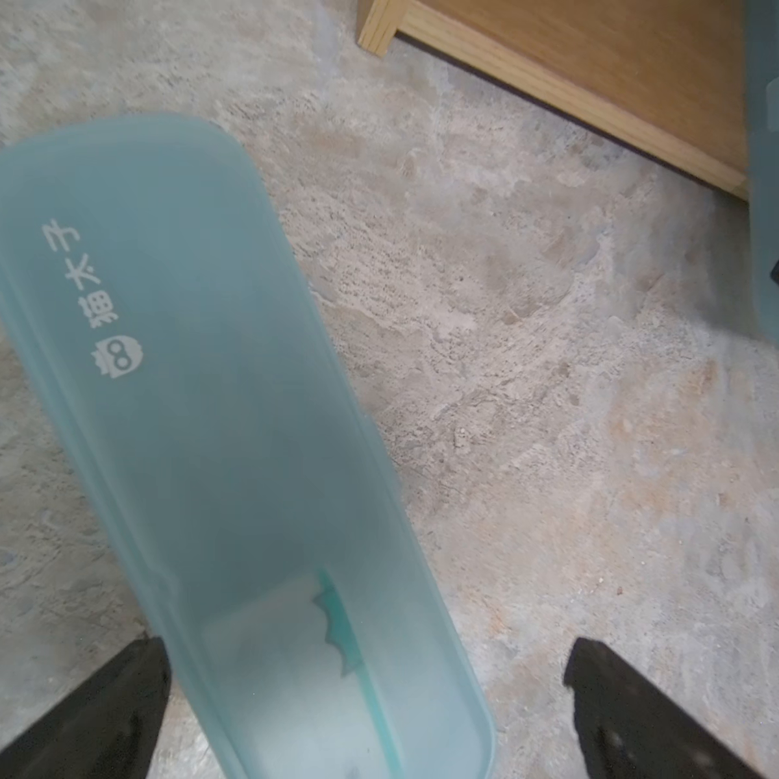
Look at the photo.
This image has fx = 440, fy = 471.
How should I move — left/right, up/down — so the gripper aims at the teal case at pixel (155, 304)? Answer in a sentence.
You point straight at the teal case at pixel (155, 304) after moving 59 millimetres to the left and 57 millimetres up.
Along the approach direction, how far is the teal case at pixel (155, 304) past the fingertips? Answer in a sentence.
The teal case at pixel (155, 304) lies ahead of the gripper tips, along the gripper axis, by 56 millimetres.
